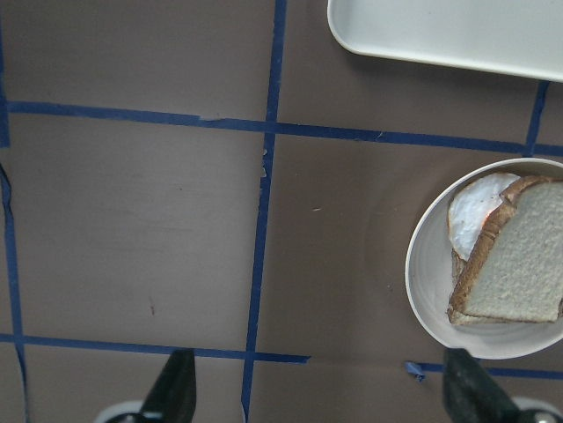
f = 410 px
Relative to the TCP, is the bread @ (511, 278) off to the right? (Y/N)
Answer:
Y.
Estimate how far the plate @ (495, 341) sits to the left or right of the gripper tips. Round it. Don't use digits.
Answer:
Twenty centimetres right.
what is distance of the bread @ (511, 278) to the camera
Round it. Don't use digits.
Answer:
Thirty-seven centimetres.
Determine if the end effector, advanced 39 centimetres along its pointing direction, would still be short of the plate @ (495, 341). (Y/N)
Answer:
N.
